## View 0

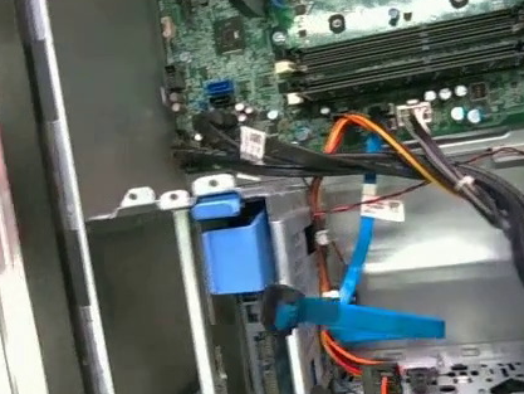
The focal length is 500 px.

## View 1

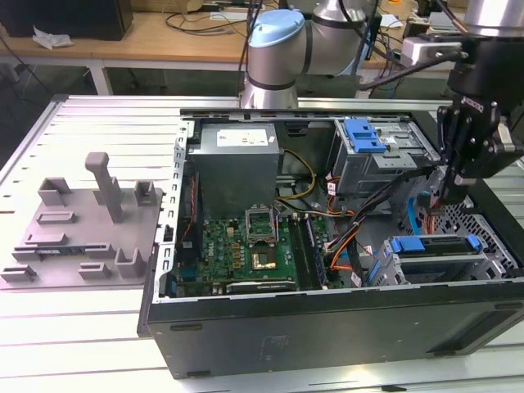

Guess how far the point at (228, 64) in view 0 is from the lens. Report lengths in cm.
~34.6 centimetres

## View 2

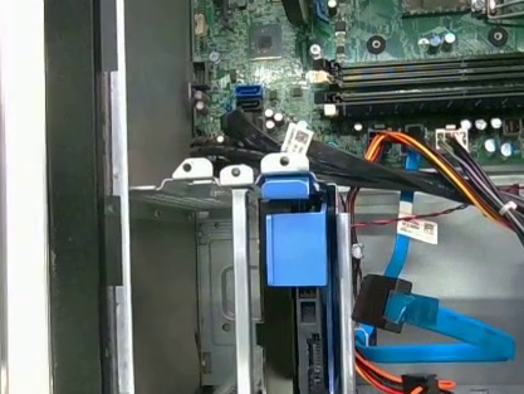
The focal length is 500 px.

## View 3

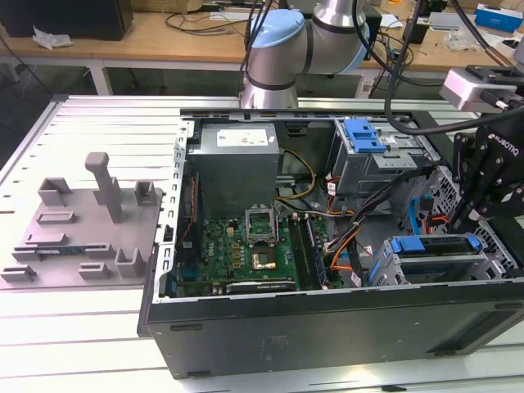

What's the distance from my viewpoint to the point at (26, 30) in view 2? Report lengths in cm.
~39.0 centimetres

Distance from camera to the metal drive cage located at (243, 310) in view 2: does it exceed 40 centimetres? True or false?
False

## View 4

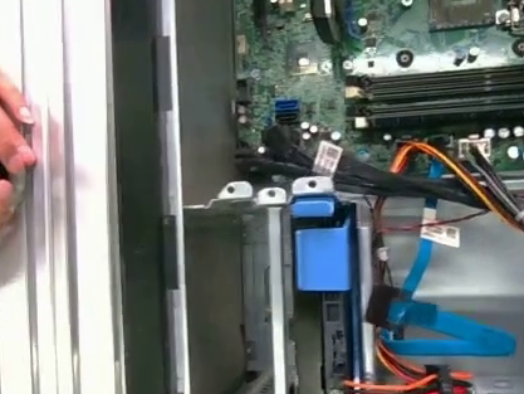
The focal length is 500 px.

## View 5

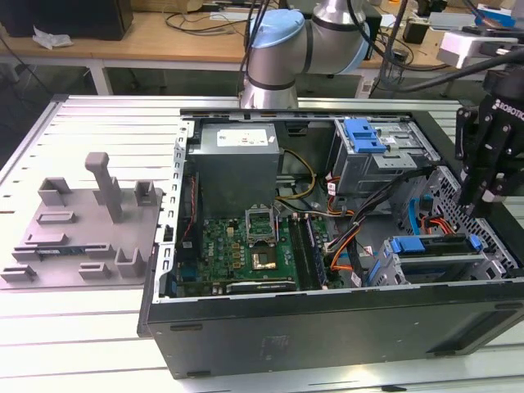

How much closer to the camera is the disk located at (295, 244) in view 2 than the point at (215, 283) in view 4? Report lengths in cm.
13.8 centimetres

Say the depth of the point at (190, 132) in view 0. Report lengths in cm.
~35.4 centimetres

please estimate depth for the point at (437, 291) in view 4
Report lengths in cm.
~34.6 centimetres

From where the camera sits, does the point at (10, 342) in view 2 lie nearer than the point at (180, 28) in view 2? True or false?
False

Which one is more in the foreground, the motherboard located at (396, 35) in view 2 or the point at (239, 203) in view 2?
The point at (239, 203) in view 2

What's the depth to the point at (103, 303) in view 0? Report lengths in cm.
~25.0 centimetres

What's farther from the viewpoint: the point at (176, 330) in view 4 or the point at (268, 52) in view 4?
The point at (268, 52) in view 4

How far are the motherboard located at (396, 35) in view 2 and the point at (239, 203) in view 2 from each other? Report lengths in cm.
~19.4 centimetres

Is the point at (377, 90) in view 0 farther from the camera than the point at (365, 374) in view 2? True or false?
True

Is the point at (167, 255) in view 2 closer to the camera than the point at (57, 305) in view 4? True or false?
True

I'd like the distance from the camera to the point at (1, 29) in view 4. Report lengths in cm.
~45.8 centimetres

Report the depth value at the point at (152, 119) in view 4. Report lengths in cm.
~21.5 centimetres

